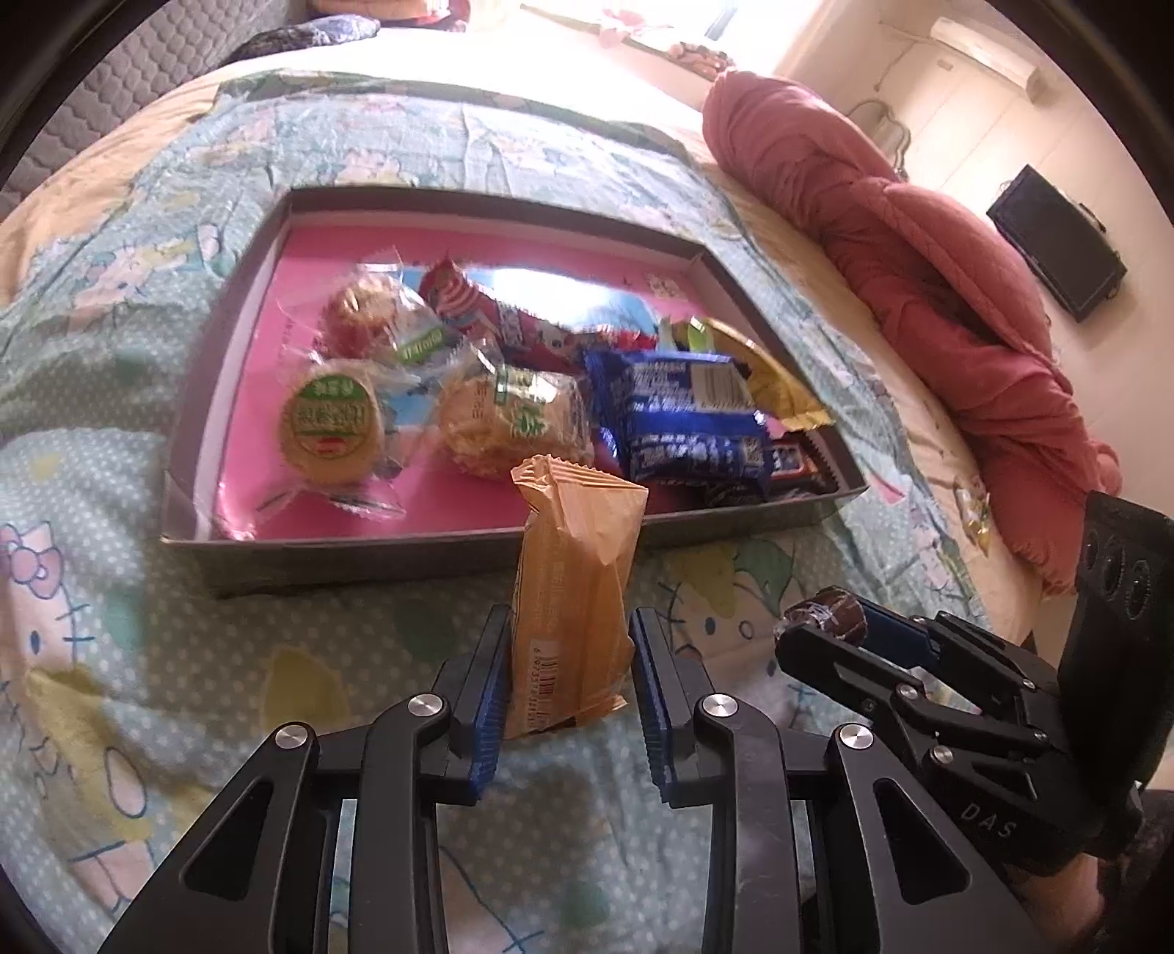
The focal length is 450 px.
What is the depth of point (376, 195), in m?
0.21
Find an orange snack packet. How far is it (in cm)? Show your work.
Location: (576, 587)
Opposite edges: (514, 596), (624, 600)
Apparent span = sqrt((624 - 514)**2 + (600 - 596)**2) = 110 px
True span ~ 2.5 cm
Distance = focal length * true span / apparent span = 450 * 2.5 / 110 = 10.2 cm
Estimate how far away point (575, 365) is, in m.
0.19
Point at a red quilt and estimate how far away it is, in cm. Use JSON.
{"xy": [916, 278], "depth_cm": 52.6}
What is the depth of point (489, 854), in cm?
10.3
